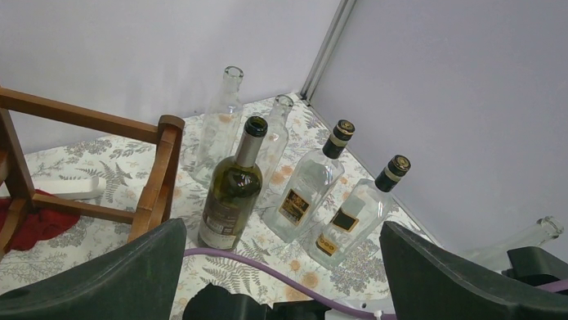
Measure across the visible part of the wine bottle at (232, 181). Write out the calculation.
True size ≈ 7.2 cm
Edges: (212, 176), (261, 188)
Apparent size = √((261 − 212)² + (188 − 176)²) = 50 px
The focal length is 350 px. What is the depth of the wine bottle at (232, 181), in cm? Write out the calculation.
Depth = focal length × true size / apparent size = 350 × 7.2 / 50 = 50.4 cm
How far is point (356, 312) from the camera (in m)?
0.34
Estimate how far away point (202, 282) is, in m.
0.58
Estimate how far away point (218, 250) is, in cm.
54.2
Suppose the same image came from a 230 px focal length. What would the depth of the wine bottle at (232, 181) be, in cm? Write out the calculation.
Depth = focal length × true size / apparent size = 230 × 7.2 / 50 = 33.1 cm
